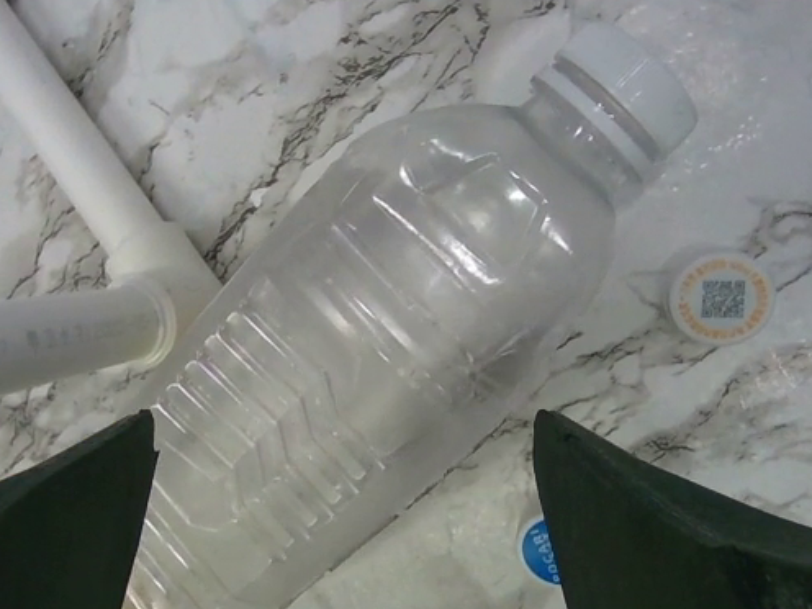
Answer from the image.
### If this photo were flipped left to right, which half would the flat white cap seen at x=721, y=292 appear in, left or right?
left

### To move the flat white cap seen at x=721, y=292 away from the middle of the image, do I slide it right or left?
right

